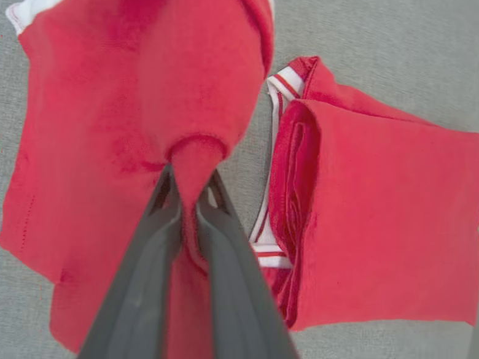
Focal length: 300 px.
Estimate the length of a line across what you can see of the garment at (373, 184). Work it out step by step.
Actual size ≈ 16.4 cm
Opposite edges: (359, 320), (382, 103)
Size in the image = √((382 − 359)² + (320 − 103)²) = 218 px
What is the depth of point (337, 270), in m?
0.20
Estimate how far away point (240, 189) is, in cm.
21.7
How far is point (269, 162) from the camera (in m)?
0.22
